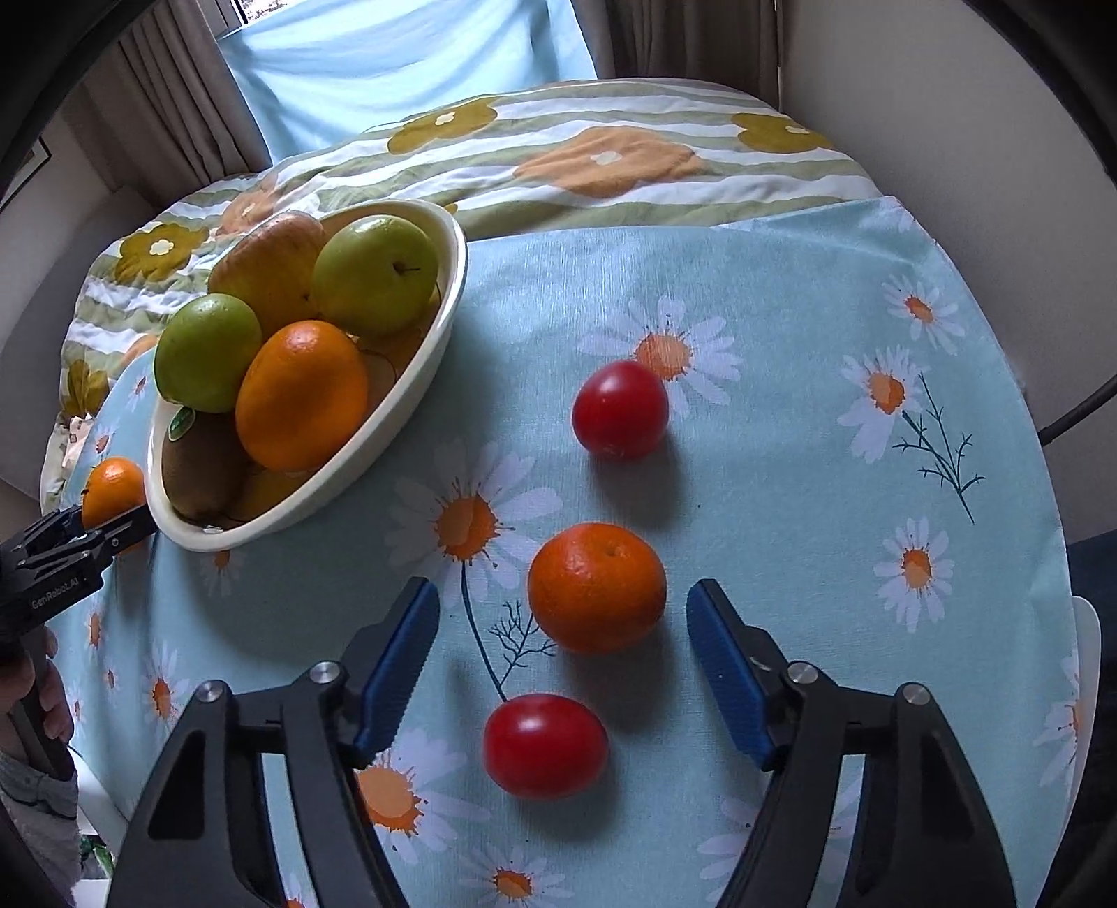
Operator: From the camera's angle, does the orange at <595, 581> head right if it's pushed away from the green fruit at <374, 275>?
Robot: yes
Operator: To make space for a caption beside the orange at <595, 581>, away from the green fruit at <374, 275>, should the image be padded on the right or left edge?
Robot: right
